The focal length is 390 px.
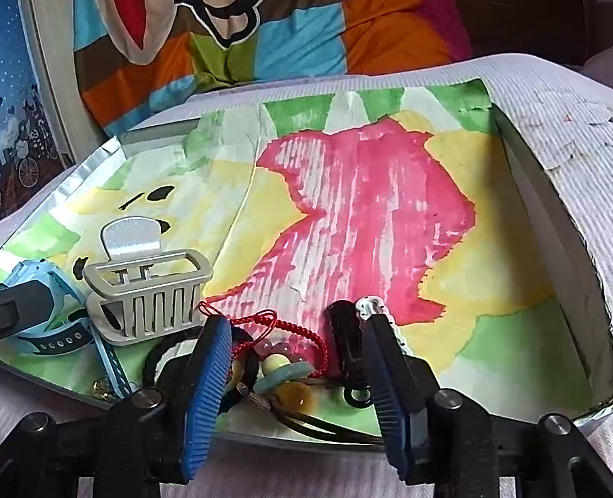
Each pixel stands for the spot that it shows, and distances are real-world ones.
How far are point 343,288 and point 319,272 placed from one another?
18mm

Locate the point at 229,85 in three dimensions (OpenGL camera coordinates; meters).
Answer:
(-0.234, 0.497, -1.085)

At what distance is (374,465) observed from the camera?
0.395 ft

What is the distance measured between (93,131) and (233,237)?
1301mm

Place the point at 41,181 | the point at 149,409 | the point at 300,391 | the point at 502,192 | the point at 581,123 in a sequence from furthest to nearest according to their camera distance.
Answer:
the point at 41,181, the point at 581,123, the point at 502,192, the point at 300,391, the point at 149,409

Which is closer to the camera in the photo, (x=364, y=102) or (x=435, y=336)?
(x=435, y=336)

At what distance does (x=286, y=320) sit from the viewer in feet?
0.594

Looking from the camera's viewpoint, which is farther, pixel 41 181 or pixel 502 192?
pixel 41 181

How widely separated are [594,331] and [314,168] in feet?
0.686

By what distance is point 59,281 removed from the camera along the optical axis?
19.0 centimetres

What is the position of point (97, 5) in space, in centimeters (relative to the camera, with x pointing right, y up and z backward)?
(-72.5, 83.8, -100.0)

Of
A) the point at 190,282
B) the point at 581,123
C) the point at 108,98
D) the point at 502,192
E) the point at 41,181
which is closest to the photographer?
the point at 190,282

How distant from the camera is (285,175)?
27.5 centimetres

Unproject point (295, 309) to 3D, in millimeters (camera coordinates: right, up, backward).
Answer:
(-5, -29, -185)

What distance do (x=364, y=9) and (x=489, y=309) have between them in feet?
3.790

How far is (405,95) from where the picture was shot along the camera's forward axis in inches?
10.76

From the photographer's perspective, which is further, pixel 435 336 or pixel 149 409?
pixel 435 336

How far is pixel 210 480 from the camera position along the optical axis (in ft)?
0.400

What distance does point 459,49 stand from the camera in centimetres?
99.8

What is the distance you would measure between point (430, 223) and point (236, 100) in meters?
0.277

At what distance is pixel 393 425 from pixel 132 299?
12.1 cm

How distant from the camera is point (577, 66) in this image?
1098 millimetres

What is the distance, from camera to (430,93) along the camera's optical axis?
0.881ft
